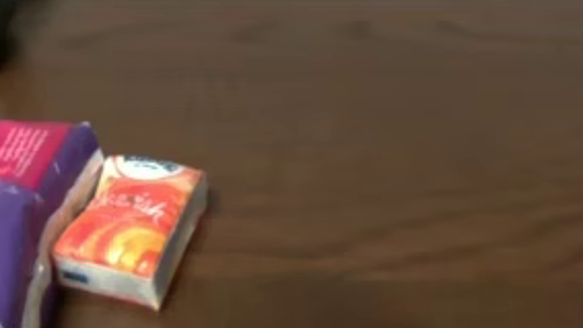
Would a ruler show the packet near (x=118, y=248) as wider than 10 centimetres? No
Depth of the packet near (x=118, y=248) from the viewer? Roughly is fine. 29 centimetres
